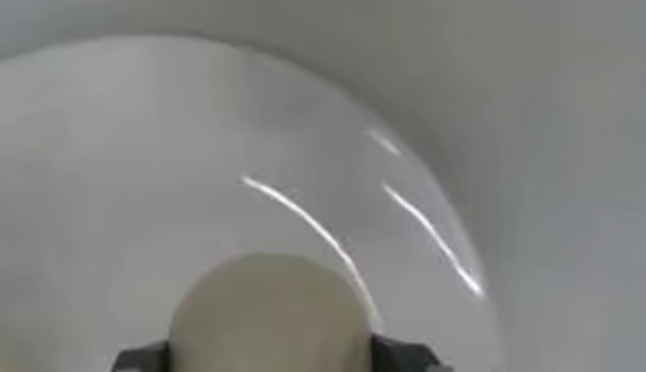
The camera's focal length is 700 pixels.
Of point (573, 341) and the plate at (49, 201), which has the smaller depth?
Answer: Looking at point (573, 341) and the plate at (49, 201), the camera sits closer to the plate at (49, 201).
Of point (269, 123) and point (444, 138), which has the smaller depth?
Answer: Looking at point (269, 123) and point (444, 138), the camera sits closer to point (269, 123).
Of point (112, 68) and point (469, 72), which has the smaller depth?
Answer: Looking at point (112, 68) and point (469, 72), the camera sits closer to point (112, 68).
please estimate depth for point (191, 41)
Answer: The camera's distance to point (191, 41) comes out to 27.5 cm.
